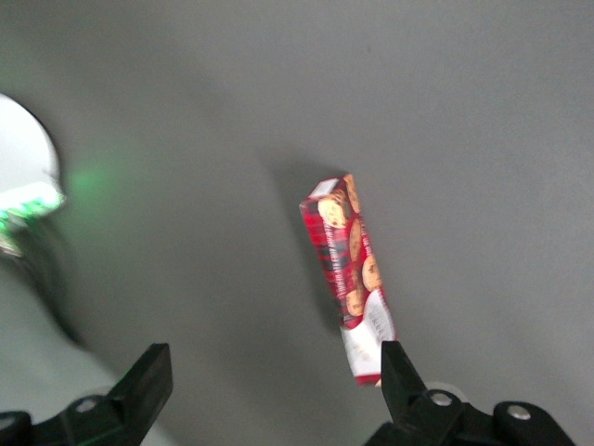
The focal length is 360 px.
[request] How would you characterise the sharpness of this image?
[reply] Somewhat blurry
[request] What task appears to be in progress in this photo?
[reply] The gripper appears to be approaching a red package, possibly to pick it up.
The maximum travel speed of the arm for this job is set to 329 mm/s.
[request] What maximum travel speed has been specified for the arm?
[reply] 329 mm/s
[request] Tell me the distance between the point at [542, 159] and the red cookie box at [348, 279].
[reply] approximately 23.8 centimetres
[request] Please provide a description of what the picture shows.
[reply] A red package decorated with cookies lies on a plain grey surface, with black gripper fingers at the bottom edge and a white rounded object with a green glow at the left.
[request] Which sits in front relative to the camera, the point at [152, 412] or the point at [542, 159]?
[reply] the point at [152, 412]
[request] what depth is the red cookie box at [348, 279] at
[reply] approximately 37.4 centimetres
